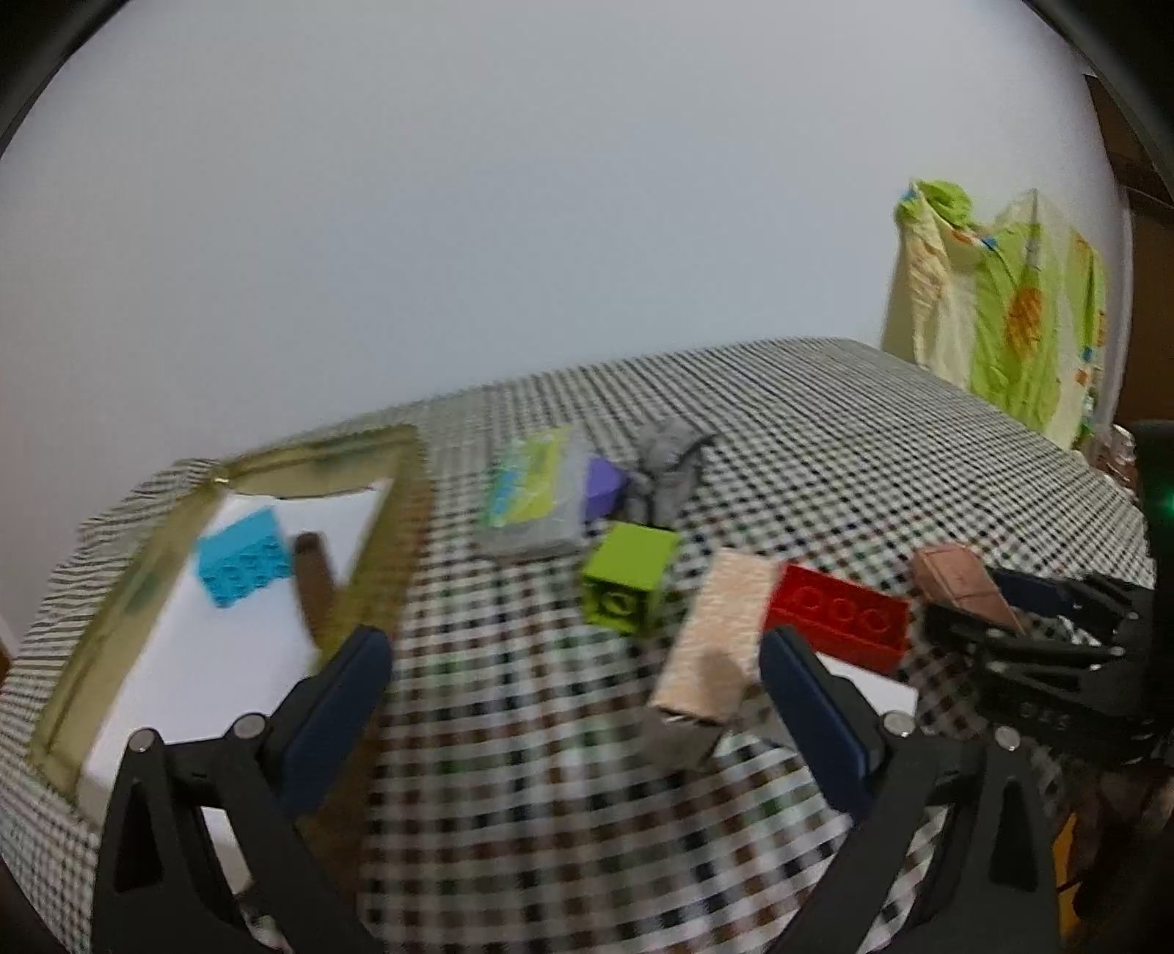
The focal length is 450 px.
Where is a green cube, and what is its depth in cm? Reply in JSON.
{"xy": [621, 574], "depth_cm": 16.5}
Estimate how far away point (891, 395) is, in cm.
36.9
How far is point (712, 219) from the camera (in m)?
0.44
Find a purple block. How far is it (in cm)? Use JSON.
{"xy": [605, 478], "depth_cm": 24.2}
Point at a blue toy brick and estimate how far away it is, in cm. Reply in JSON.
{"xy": [242, 558], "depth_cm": 19.1}
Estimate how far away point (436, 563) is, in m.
0.23
